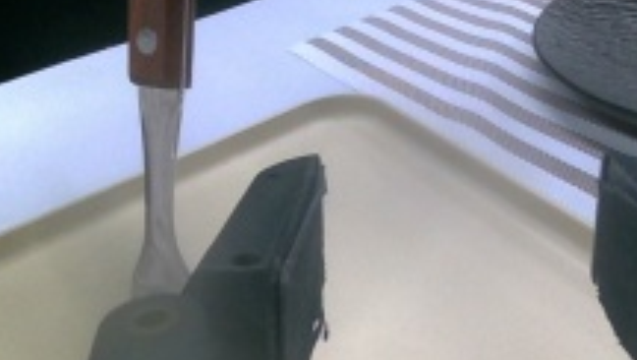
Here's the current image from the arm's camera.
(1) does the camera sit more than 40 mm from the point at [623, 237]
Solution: yes
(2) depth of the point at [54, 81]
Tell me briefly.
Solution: The camera is separated from the point at [54, 81] by 475 mm.
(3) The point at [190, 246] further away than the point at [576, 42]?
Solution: no
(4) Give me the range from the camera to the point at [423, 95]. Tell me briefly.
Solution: The point at [423, 95] sits 353 mm from the camera.
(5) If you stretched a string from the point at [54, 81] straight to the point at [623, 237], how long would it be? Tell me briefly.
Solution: The 3D distance between the point at [54, 81] and the point at [623, 237] comes to 456 mm.
